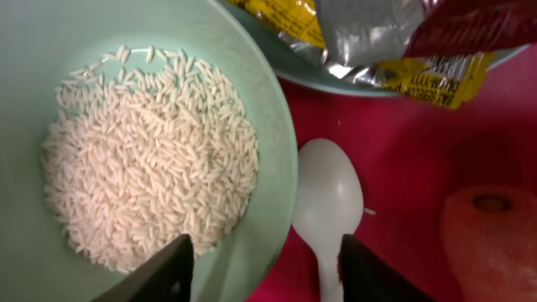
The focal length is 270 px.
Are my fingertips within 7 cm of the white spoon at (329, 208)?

yes

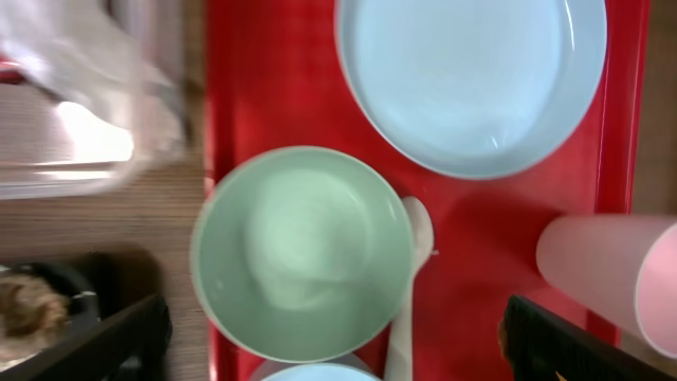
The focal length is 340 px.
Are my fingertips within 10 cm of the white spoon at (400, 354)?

no

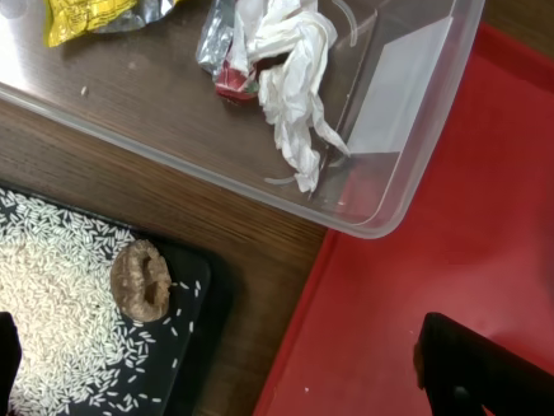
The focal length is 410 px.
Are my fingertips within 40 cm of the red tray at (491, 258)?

yes

